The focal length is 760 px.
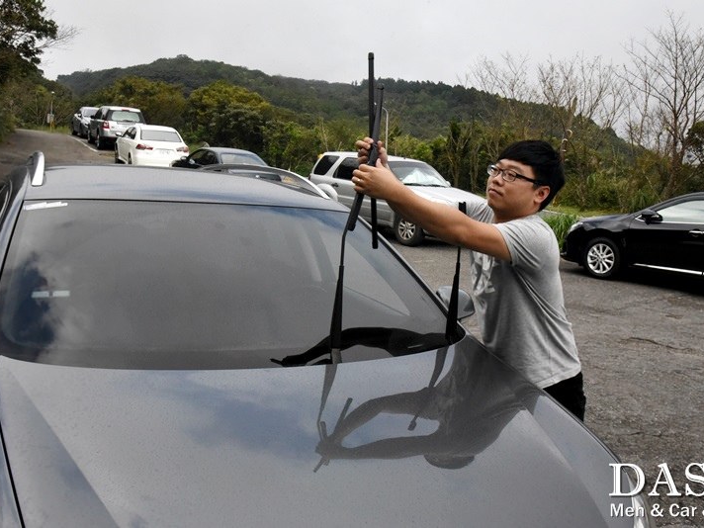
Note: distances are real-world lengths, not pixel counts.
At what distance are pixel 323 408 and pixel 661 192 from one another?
1725 centimetres

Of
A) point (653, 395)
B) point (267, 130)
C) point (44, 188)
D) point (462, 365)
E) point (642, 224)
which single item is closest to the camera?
point (462, 365)

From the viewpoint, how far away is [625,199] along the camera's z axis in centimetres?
1861

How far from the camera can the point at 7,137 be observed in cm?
3094

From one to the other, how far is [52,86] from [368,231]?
84.0 meters

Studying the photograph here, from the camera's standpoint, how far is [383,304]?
300cm

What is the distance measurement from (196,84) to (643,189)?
61.5m

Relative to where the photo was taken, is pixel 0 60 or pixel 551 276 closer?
pixel 551 276

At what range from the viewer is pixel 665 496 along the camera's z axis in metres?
3.91

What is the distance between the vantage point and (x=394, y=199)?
7.47 ft

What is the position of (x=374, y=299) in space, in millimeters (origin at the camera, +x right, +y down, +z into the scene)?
(88, 139, 3023)

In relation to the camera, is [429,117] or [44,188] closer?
[44,188]

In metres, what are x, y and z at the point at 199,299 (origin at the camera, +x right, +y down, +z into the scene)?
(-0.53, 0.12, 2.64)

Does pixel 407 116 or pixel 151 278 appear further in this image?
pixel 407 116

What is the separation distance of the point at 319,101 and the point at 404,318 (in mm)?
54486

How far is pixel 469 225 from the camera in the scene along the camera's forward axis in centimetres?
246

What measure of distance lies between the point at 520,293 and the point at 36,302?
1.66 m

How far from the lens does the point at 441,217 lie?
240cm

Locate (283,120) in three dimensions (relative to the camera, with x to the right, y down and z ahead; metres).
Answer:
(-3.50, -7.32, 38.88)

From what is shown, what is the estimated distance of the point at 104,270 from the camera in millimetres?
2690

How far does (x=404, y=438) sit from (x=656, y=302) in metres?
8.67

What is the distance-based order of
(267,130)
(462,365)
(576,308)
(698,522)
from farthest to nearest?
(267,130)
(576,308)
(698,522)
(462,365)

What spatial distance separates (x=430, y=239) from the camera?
14.4 m
